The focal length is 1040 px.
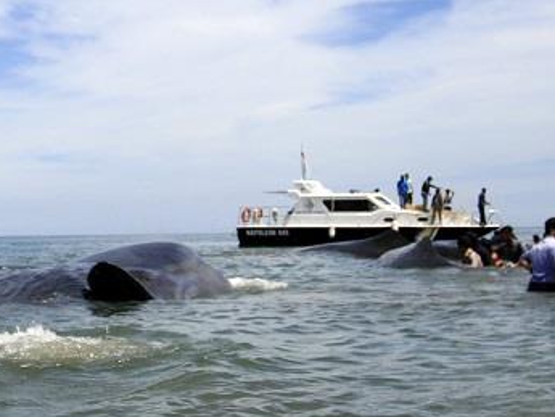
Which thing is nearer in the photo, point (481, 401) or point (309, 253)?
point (481, 401)

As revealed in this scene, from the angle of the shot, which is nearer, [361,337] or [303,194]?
[361,337]

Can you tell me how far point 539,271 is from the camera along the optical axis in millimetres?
15949

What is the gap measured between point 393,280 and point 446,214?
27432mm

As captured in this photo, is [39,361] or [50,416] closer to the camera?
[50,416]

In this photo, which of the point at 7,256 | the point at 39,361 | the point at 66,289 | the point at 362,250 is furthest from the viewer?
the point at 7,256

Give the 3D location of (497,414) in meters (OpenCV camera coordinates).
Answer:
(1.15, 1.10, 5.79)

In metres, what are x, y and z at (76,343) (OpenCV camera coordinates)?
(-1.57, 1.06, 7.98)

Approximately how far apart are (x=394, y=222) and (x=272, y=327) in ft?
126

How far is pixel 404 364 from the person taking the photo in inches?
312

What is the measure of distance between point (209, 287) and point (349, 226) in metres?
35.0

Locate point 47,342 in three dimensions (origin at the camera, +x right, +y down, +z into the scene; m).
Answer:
(-1.80, 1.05, 7.97)

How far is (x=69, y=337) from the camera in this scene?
8534 mm

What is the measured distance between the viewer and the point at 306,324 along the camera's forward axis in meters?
11.0

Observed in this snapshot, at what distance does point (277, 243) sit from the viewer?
50.9 m

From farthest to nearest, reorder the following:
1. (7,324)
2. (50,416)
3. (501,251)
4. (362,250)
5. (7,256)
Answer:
1. (7,256)
2. (362,250)
3. (501,251)
4. (7,324)
5. (50,416)

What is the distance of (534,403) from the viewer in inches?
241

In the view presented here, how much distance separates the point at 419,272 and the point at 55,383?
17174 millimetres

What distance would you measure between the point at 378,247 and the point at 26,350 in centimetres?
2482

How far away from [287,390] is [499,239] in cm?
2046

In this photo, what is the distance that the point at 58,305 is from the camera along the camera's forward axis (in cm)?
1191

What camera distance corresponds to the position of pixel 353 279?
2044 cm

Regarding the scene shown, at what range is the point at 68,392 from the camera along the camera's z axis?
604cm
